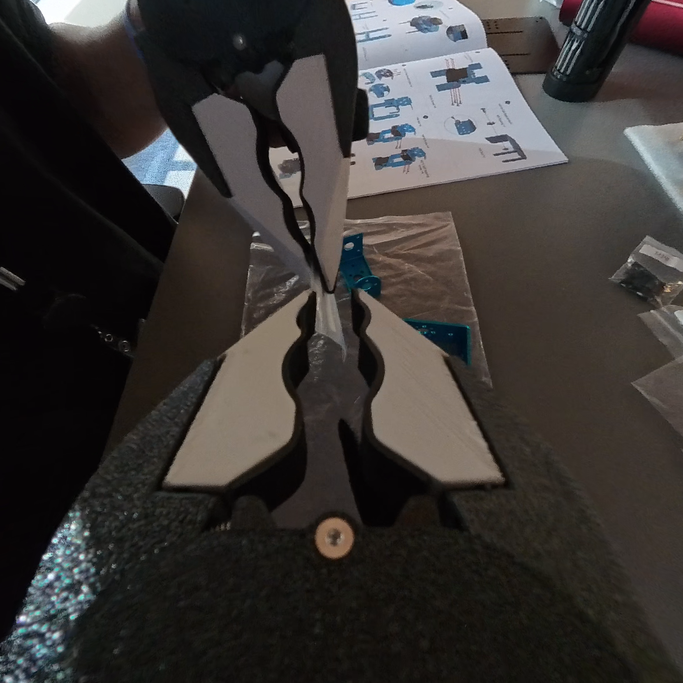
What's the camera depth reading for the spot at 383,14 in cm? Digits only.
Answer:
43
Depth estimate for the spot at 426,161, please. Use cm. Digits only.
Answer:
32
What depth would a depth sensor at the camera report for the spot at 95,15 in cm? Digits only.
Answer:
174
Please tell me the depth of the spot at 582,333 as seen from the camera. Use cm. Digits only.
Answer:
23
